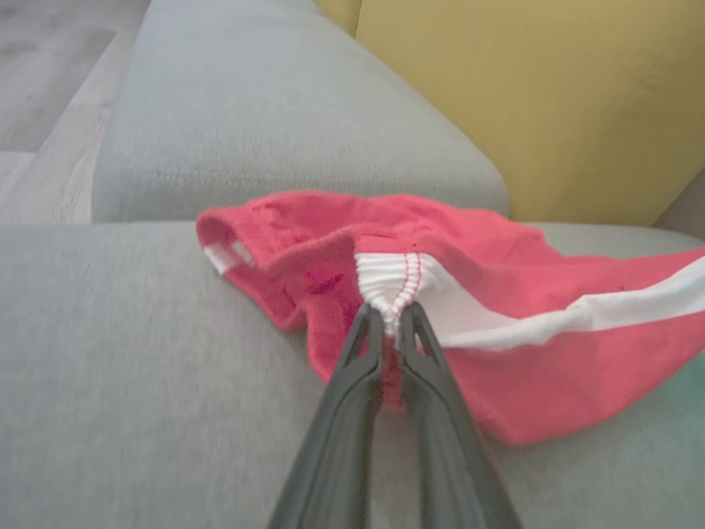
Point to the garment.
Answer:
(543, 367)

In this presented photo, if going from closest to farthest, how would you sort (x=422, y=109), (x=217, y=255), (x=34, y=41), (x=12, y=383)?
(x=12, y=383), (x=217, y=255), (x=422, y=109), (x=34, y=41)

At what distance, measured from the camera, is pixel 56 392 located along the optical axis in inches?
6.06

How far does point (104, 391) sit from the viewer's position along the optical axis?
0.158m

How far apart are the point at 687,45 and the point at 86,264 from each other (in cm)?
63.3

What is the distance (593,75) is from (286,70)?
0.441 metres

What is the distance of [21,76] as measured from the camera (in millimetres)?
1100

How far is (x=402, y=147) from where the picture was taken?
47.5 centimetres

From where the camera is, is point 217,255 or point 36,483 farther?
point 217,255

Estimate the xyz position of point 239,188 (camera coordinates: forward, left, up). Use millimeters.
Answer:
(384, 118, 80)

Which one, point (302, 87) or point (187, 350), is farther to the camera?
point (302, 87)

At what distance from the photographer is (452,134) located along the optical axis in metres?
0.574

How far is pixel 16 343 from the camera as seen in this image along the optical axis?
0.166 metres

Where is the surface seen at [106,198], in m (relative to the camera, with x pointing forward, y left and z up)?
(0.378, 0.248, 0.067)

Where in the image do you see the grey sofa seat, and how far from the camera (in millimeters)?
(29, 382), 155 millimeters

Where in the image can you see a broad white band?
[581,316]

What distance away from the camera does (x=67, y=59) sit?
1.252 meters

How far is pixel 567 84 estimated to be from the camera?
1.563 feet

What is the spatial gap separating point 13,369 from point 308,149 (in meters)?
0.332

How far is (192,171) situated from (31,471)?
0.968ft
